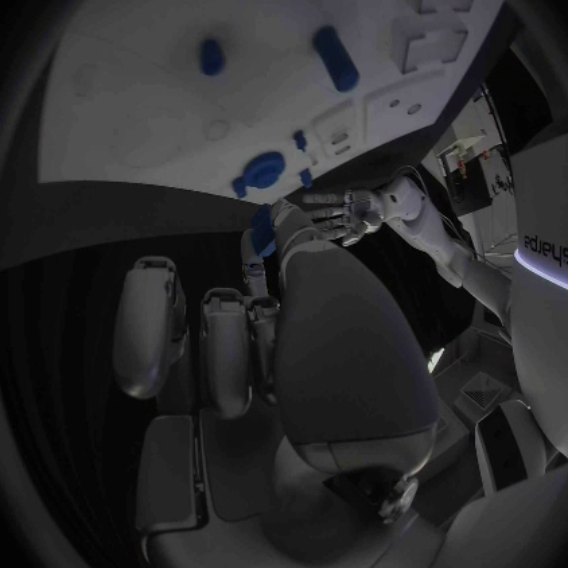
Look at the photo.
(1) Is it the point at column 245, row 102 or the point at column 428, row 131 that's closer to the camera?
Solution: The point at column 245, row 102
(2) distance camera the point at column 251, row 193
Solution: 301 mm
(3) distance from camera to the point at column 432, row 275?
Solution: 1012 mm
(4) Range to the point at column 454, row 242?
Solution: 385 mm
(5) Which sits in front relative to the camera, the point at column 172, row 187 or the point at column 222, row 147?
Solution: The point at column 222, row 147
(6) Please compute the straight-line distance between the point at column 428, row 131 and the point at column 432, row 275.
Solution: 1097 mm
